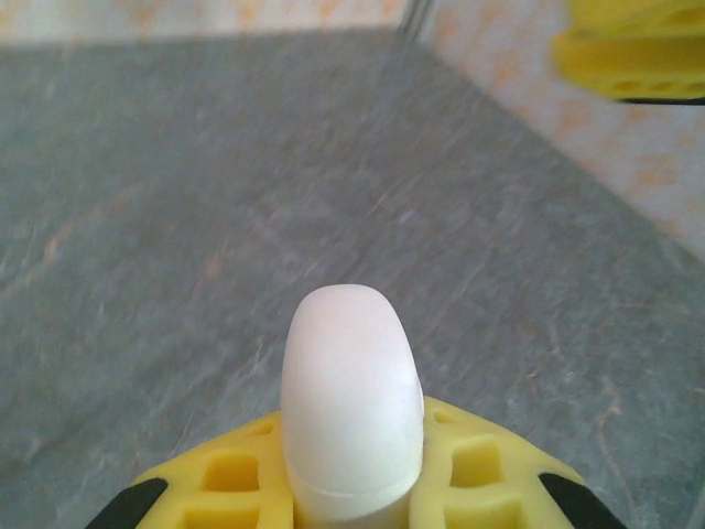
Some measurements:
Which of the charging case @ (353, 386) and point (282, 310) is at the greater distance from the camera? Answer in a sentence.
Of the charging case @ (353, 386) and point (282, 310), the more remote from the camera is point (282, 310).
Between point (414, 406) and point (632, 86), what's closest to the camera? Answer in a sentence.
Of point (414, 406) and point (632, 86), nearest the camera position is point (414, 406).
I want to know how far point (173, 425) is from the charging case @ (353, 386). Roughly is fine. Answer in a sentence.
The straight-line distance between point (173, 425) and the charging case @ (353, 386) is 25 centimeters.
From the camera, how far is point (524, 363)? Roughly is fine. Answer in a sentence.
The distance between the lens and point (524, 363) is 37 centimeters.
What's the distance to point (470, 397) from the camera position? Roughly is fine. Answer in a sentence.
The camera sees point (470, 397) at a depth of 34 centimeters.
